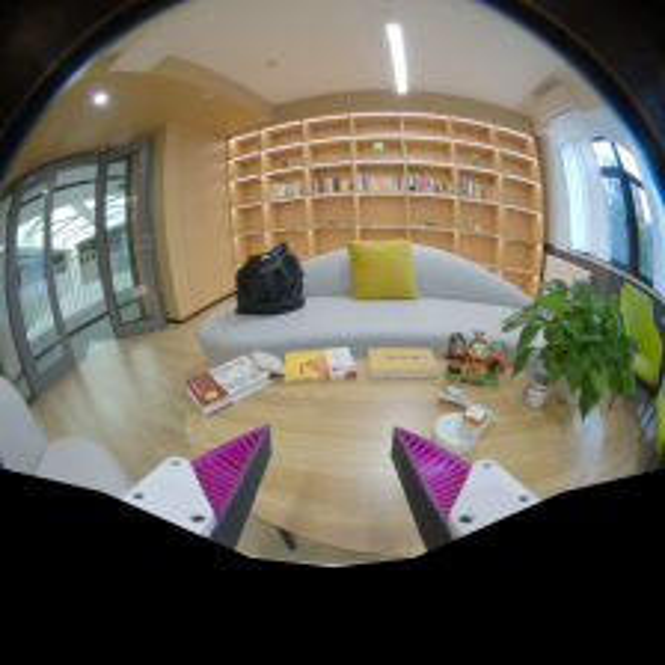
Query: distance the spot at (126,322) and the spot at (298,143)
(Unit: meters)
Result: 2.64 meters
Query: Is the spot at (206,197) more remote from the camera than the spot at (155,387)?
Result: yes
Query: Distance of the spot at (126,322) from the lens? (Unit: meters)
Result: 2.01 meters
